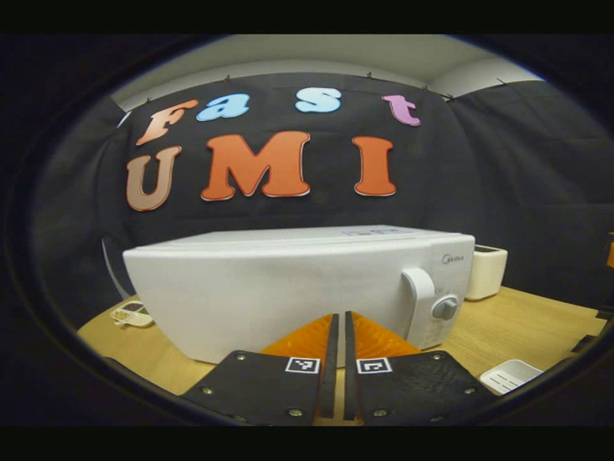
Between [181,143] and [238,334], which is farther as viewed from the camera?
[181,143]

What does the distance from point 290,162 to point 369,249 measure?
60.8cm

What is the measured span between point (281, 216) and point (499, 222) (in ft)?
3.179

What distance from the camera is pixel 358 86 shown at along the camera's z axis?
0.807 metres

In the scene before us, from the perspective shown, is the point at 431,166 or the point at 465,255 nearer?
the point at 465,255

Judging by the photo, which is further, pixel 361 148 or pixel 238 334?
pixel 361 148

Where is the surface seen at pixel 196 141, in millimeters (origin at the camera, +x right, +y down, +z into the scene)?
(-469, -409, 681)

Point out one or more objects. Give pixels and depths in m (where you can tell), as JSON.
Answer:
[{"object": "white microwave", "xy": [281, 288], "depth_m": 0.176}, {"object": "small dish", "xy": [130, 314]}, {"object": "wooden table", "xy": [530, 319]}]

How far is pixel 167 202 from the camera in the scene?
2.173 ft

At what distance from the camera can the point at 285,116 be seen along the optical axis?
73.2cm

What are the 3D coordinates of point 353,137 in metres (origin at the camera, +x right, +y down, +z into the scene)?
(0.178, -0.430, 0.740)

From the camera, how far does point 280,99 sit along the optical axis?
0.752m

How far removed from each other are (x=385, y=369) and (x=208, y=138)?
907 mm

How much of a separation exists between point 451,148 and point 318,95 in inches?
28.99

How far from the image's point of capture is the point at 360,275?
0.175 metres

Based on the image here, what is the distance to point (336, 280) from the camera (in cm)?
17.5

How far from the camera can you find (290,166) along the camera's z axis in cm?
69.3

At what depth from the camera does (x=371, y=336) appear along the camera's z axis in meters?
0.104
